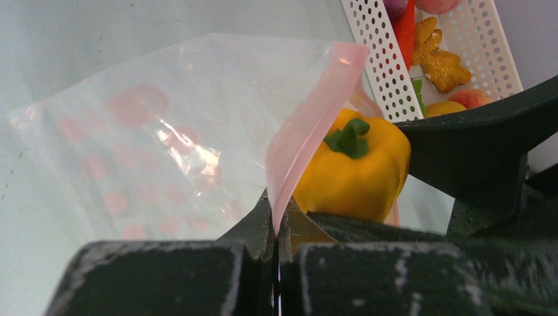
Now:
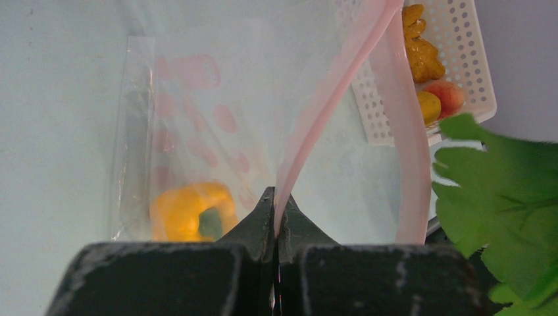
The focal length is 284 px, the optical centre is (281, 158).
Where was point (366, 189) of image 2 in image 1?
hidden
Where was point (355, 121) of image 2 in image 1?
hidden
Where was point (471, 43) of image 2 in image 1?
[497, 49]
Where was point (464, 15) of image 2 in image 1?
[487, 23]
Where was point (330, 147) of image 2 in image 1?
hidden
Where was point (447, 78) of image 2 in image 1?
[474, 86]
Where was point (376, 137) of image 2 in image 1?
hidden
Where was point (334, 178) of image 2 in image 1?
hidden
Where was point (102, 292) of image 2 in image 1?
on the gripper
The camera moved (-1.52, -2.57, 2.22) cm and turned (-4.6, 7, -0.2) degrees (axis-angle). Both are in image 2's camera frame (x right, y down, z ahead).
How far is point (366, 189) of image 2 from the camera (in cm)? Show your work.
In image 1: hidden, so can't triangulate
Depth: about 43.7 cm
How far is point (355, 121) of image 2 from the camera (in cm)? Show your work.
In image 1: hidden, so can't triangulate
Depth: about 43.1 cm
